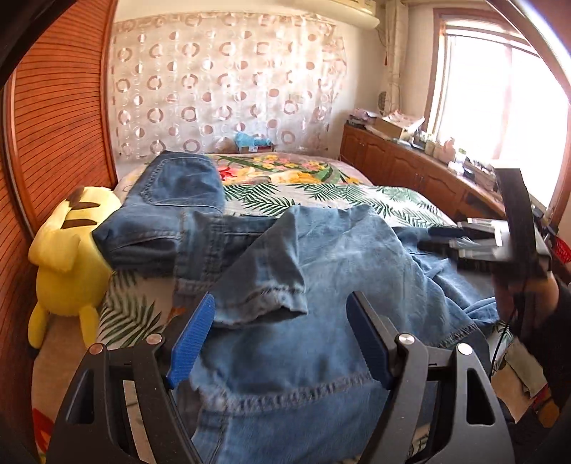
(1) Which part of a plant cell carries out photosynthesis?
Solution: The chloroplast
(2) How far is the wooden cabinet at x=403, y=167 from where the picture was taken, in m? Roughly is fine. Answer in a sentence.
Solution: From the viewpoint of this photo, the wooden cabinet at x=403, y=167 is 1.4m away.
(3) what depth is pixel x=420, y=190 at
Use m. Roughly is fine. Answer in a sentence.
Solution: The scene depth at pixel x=420, y=190 is 1.3m.
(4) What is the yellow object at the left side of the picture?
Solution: A stuffed toy
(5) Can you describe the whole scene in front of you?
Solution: You are looking at a bedroom where denim clothing is spread over a bed with a leaf-patterned sheet. A yellow stuffed toy sits to the left, and a wooden cabinet with bottles and other items on top stands at the back right near a bright window. Someone at the right edge is holding a dark device, and your own gripper is visible at the bottom.
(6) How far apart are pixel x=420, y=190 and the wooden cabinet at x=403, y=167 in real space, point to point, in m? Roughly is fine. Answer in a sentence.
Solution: Measured point to point, pixel x=420, y=190 and the wooden cabinet at x=403, y=167 are 0.2m apart.
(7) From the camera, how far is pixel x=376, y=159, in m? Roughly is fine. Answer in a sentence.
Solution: The scene depth at pixel x=376, y=159 is 1.7m.
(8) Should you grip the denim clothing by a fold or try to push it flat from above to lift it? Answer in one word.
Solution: Fold
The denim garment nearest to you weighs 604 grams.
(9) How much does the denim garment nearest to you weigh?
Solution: The denim garment nearest to you weighs 604 grams.
